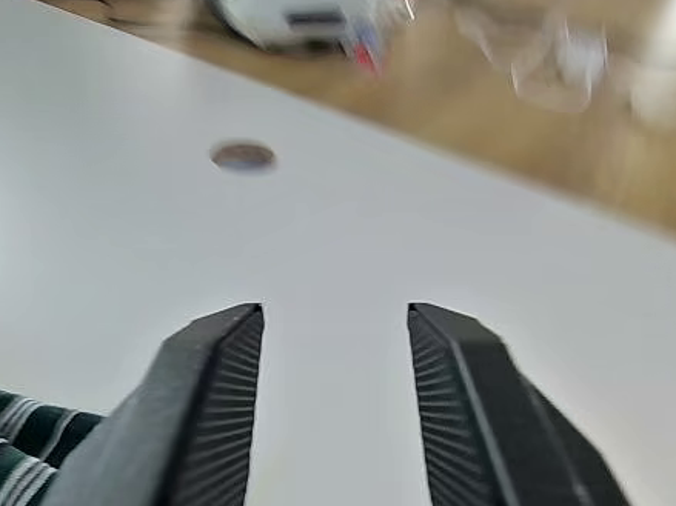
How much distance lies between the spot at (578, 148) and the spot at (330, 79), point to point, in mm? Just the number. 270
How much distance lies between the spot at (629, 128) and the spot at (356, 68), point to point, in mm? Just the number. 310
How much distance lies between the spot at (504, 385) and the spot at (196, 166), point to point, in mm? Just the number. 340
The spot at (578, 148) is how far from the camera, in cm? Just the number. 47.0
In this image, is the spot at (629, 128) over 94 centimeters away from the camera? nope
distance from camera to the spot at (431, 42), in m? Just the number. 0.672
